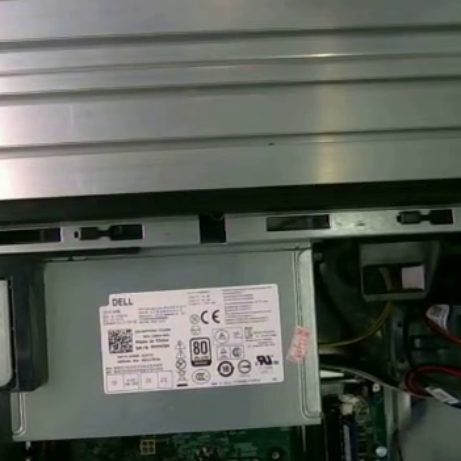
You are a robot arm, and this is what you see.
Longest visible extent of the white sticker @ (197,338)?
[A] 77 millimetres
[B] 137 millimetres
[A]
